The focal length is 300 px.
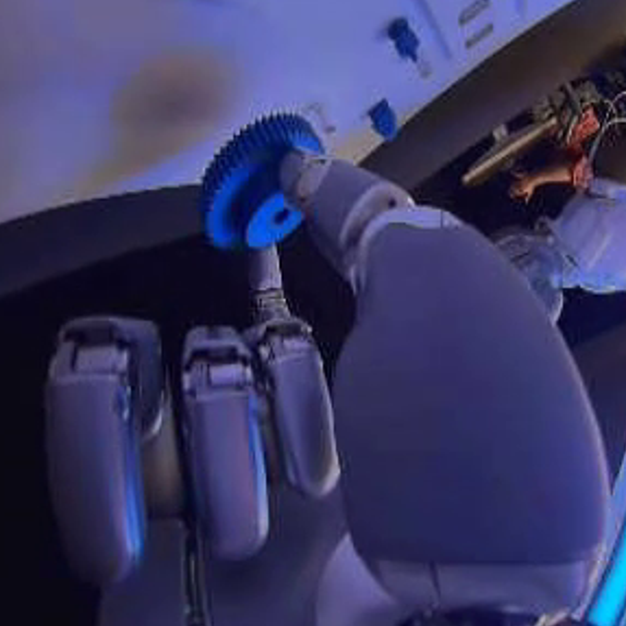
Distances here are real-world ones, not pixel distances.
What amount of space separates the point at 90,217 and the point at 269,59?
0.14m

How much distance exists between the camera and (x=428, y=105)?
272mm

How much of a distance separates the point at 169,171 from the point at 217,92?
2.25 inches

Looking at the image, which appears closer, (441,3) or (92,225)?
(441,3)

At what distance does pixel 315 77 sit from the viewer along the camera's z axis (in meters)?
0.16

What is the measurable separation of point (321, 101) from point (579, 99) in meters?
1.39

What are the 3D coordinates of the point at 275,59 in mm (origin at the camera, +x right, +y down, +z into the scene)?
(-21, -102, 130)

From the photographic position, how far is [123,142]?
12.4cm

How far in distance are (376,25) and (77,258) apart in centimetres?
24.6

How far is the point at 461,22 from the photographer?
0.14 metres

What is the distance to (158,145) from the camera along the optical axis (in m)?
0.14

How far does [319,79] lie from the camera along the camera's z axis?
161 millimetres

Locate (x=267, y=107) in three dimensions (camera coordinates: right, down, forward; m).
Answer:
(-0.030, -0.099, 0.163)

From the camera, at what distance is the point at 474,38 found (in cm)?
16.5

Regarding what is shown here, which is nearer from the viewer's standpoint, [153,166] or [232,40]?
[232,40]

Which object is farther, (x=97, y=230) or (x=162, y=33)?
(x=97, y=230)

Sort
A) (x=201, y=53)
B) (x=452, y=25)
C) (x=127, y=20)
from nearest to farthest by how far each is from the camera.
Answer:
(x=127, y=20), (x=201, y=53), (x=452, y=25)

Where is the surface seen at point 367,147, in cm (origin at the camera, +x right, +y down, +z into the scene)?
(5.8, -14.7, 30.4)

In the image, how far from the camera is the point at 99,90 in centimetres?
8.9

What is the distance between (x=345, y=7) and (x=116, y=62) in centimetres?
10.4

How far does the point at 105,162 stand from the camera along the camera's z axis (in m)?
0.13

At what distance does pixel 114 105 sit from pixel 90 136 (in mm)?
18

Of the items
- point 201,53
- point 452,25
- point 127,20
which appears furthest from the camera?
point 452,25
